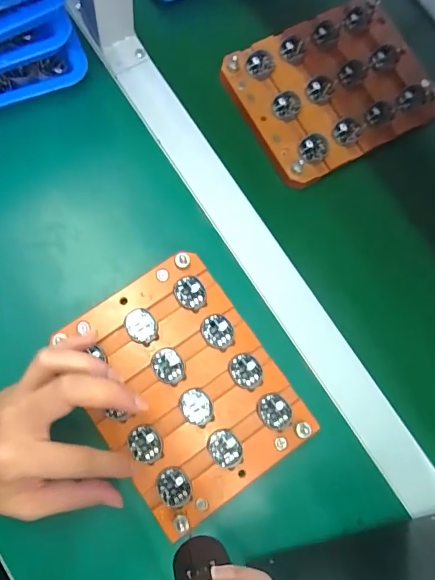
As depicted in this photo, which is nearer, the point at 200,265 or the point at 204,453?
the point at 204,453

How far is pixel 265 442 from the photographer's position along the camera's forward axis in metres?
0.328

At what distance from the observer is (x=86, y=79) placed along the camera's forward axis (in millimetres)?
375

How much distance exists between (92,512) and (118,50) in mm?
429

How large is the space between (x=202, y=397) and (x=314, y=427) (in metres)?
0.094

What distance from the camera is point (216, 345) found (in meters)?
0.337

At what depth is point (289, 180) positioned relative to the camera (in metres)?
0.403

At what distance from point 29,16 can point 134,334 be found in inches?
9.93

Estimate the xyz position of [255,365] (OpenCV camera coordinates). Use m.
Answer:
(0.030, 0.064, 0.337)

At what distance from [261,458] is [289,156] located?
274 mm

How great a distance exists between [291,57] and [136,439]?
1.286 ft

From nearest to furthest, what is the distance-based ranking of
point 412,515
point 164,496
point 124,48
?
point 164,496 → point 412,515 → point 124,48

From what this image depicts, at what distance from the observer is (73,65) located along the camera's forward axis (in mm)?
373

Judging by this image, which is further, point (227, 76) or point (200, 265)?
point (227, 76)

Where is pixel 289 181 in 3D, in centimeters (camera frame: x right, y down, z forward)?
(6.6, -10.2, 40.3)

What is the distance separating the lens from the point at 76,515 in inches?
12.86

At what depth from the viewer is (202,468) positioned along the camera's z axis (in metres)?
0.316

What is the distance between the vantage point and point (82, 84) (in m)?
0.373

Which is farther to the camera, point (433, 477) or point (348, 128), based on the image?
point (348, 128)

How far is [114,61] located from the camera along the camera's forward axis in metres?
0.402

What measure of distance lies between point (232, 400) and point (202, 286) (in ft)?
0.319

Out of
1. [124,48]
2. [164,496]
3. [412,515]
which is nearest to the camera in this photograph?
[164,496]

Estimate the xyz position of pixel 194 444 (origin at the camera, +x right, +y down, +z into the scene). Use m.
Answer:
(-0.019, 0.125, 0.319)
